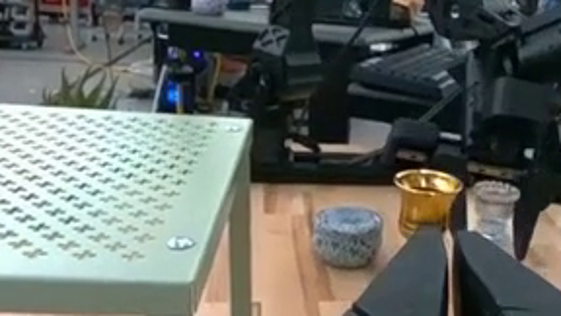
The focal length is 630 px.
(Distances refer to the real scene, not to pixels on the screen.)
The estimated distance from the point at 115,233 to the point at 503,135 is 0.340 m.
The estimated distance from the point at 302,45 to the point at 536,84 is 0.304 m.
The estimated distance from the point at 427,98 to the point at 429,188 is 0.687 m.
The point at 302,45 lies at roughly 0.716 m from the camera.
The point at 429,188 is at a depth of 0.289 m.
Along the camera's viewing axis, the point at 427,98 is 0.950 m out.
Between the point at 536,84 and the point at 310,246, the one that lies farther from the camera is the point at 310,246.
